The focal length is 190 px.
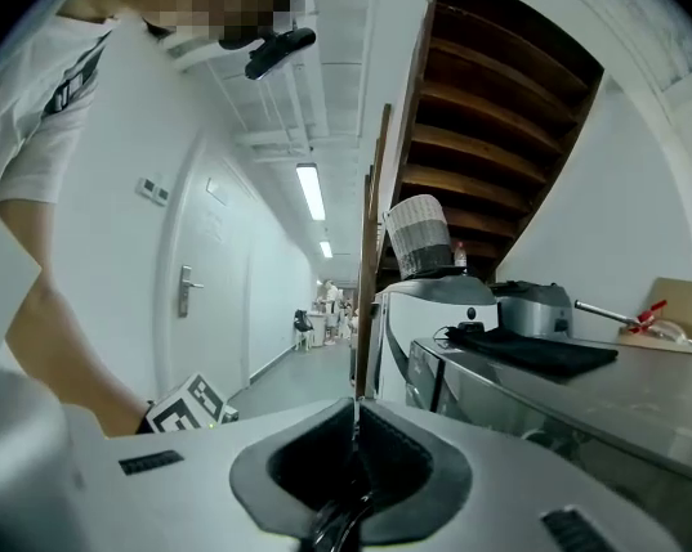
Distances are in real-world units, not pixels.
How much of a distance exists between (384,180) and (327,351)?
3.138 m

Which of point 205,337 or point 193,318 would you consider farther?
point 205,337

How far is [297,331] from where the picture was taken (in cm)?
383.9

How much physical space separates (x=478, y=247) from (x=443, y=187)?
796 mm

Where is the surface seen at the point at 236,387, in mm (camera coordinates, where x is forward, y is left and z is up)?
(1630, 1128, -1094)

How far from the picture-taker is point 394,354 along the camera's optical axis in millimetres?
812

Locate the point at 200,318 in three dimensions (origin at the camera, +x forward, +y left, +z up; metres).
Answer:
(1.248, 1.090, -0.286)

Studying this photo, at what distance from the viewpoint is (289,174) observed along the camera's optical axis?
2.379m

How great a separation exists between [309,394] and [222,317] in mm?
1202

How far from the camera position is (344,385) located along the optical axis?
211.6cm

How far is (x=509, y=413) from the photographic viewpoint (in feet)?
0.387

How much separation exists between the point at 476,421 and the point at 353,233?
4.271 meters

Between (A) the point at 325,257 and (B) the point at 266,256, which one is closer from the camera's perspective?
(B) the point at 266,256

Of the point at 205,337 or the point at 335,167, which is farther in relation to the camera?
the point at 335,167

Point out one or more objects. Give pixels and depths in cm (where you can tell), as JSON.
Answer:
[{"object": "black cloth", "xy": [544, 353]}, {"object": "pot", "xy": [531, 308], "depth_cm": 82.0}]

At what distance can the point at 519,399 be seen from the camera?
0.380ft

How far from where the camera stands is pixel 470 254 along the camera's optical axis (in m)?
1.624

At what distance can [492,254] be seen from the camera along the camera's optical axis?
5.343 feet
